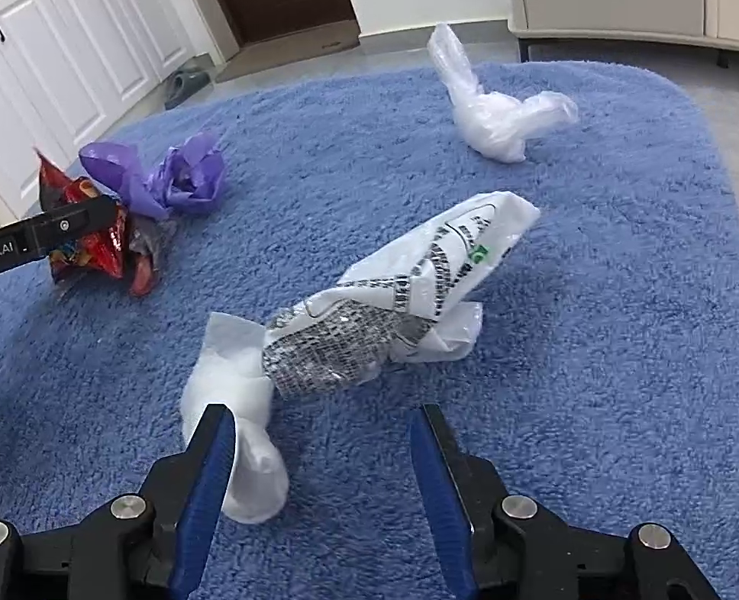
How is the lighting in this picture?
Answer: Fairly even indoor light
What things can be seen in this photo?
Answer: There are several crumpled white, purple and red bags or wrappers, black and blue gripper fingers, and some pale cabinets in the background.
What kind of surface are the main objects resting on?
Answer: A fluffy blue cloth or rug
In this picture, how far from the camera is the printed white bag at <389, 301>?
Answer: 124 millimeters.
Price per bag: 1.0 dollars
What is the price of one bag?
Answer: Each bag costs 1.0 dollars.
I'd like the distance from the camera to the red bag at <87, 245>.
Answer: 235 millimeters.
